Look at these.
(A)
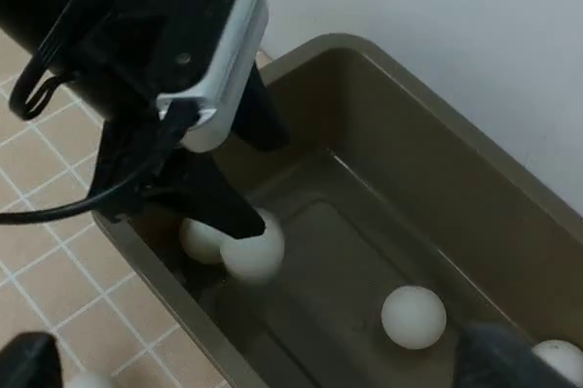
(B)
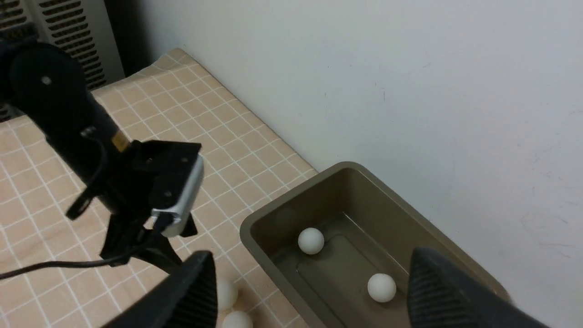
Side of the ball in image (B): right.
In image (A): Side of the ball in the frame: right.
